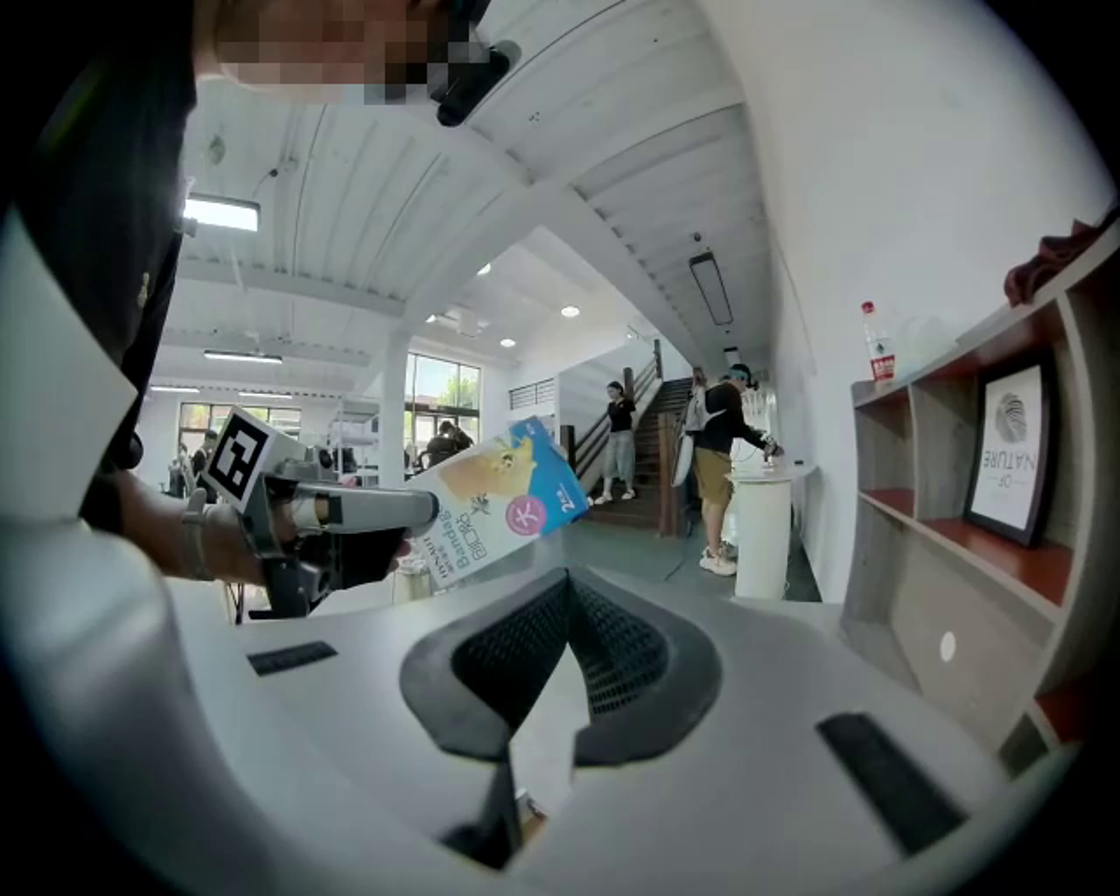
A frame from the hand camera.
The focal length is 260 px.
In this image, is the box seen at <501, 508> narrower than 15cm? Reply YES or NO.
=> YES
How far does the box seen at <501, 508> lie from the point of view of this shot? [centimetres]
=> About 19.6cm
